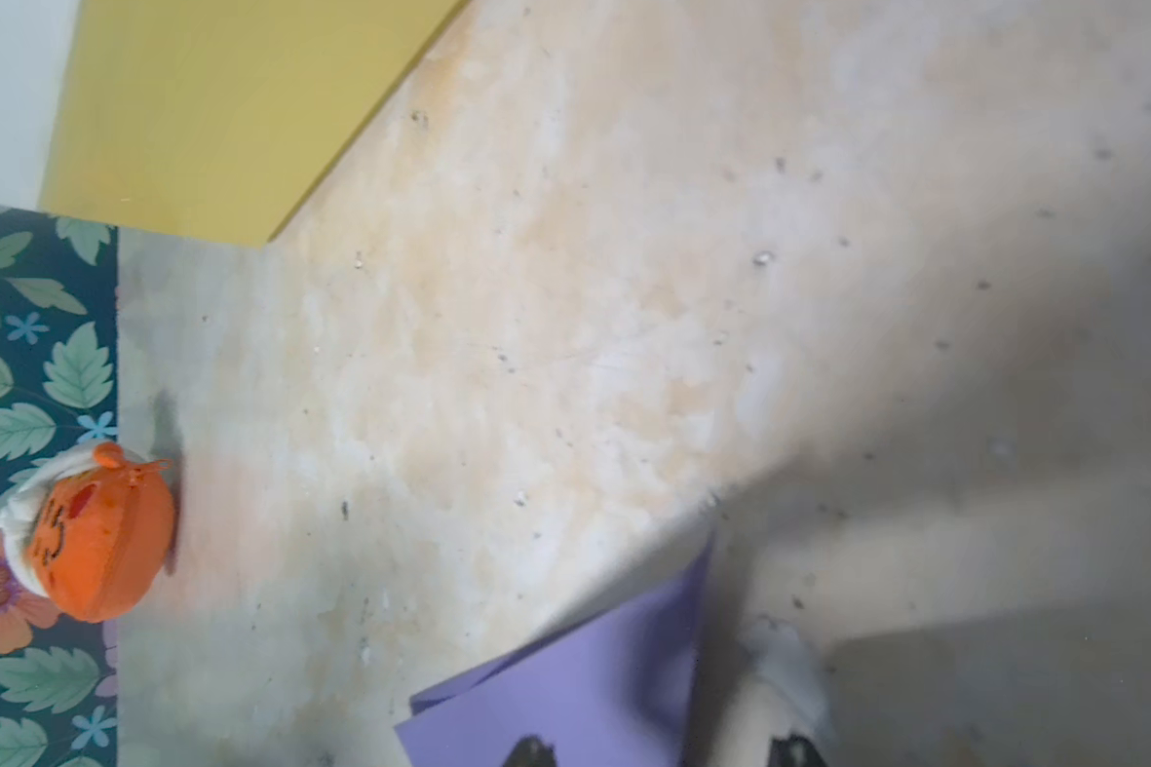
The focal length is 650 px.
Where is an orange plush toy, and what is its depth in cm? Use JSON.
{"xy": [89, 517], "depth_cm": 36.7}
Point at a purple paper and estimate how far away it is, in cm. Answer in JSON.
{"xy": [595, 688], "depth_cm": 13.4}
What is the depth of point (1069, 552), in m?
0.08
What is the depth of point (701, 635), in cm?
11.9
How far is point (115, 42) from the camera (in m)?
0.17
